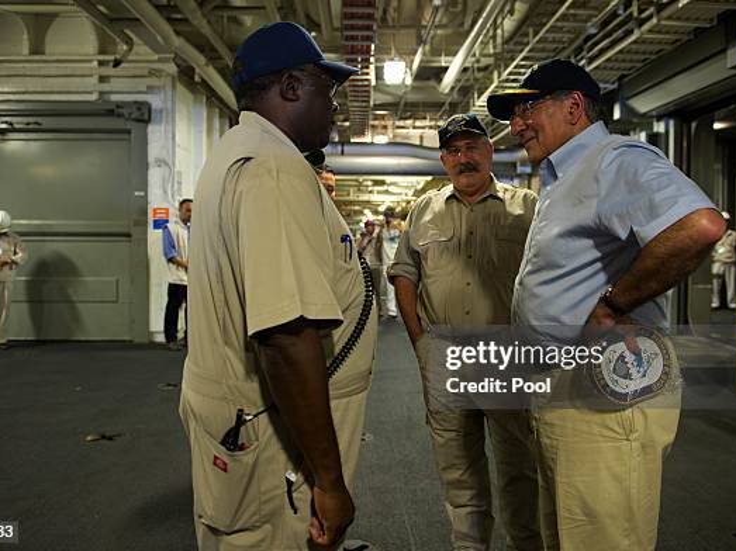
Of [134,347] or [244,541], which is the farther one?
[134,347]

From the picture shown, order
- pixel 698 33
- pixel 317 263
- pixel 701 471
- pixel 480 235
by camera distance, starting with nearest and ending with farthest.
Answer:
pixel 317 263
pixel 480 235
pixel 701 471
pixel 698 33

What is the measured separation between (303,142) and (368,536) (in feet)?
5.69

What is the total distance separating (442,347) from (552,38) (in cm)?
412

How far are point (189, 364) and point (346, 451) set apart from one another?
0.37m

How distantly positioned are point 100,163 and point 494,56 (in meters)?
4.78

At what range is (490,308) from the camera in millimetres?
2156

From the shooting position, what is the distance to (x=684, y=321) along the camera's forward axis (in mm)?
6728

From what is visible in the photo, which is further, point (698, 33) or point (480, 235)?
point (698, 33)

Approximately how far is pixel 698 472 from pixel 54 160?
723 centimetres

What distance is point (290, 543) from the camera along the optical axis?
3.63 ft

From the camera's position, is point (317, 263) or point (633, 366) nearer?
point (317, 263)

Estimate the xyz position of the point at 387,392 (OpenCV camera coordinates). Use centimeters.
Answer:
(16, 94, 469)

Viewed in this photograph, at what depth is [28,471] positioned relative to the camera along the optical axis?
2.98 meters

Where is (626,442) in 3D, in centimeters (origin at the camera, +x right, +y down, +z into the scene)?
(59, 38, 135)

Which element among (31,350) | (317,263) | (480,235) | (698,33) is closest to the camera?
(317,263)

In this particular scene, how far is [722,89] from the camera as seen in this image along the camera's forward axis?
5393 millimetres

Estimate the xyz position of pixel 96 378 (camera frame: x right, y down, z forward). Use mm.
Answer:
(-2414, 919, 5145)

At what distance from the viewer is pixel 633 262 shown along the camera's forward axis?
52.1 inches

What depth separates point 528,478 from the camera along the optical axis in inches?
79.5

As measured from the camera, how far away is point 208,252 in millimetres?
1116

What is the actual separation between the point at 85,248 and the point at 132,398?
3342 mm

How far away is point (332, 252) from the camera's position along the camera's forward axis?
1.12m
